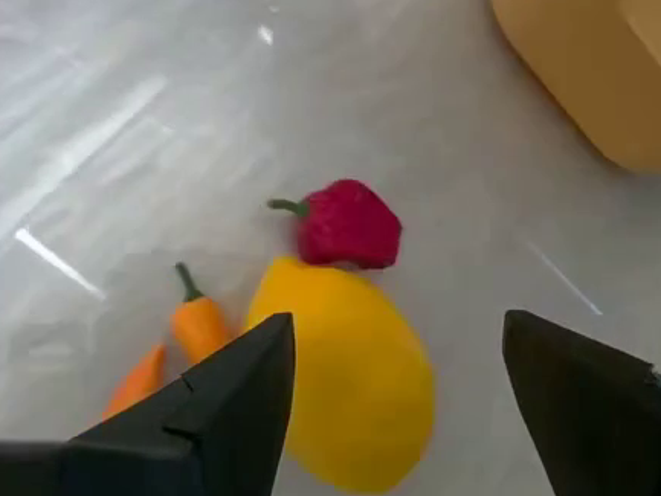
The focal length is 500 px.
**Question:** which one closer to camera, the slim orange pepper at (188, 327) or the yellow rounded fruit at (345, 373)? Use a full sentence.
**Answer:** Of the yellow rounded fruit at (345, 373) and the slim orange pepper at (188, 327), the one nearer the lens is the yellow rounded fruit.

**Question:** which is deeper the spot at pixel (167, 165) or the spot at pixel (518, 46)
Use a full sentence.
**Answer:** When the spot at pixel (167, 165) and the spot at pixel (518, 46) are compared by camera distance, the farther is the spot at pixel (518, 46).

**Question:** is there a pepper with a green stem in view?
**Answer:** yes, there is

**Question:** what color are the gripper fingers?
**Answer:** black

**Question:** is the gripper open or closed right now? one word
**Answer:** open

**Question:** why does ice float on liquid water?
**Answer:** Ice is less dense than liquid water because its molecules spread out as it freezes.

